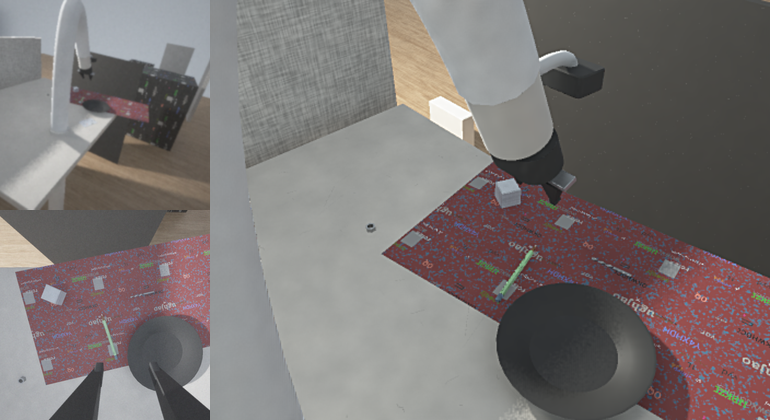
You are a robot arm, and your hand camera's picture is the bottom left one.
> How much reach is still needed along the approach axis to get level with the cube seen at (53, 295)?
In the gripper's forward direction, the gap from the tips to the cube seen at (53, 295) measures 14.2 cm.
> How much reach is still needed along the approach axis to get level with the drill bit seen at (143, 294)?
In the gripper's forward direction, the gap from the tips to the drill bit seen at (143, 294) measures 17.5 cm.
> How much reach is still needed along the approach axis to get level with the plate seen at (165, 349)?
In the gripper's forward direction, the gap from the tips to the plate seen at (165, 349) measures 12.9 cm.
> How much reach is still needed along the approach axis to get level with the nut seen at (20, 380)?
In the gripper's forward direction, the gap from the tips to the nut seen at (20, 380) measures 9.5 cm.
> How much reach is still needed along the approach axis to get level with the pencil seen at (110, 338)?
In the gripper's forward direction, the gap from the tips to the pencil seen at (110, 338) measures 13.3 cm.
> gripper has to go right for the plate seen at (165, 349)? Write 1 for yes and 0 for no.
1
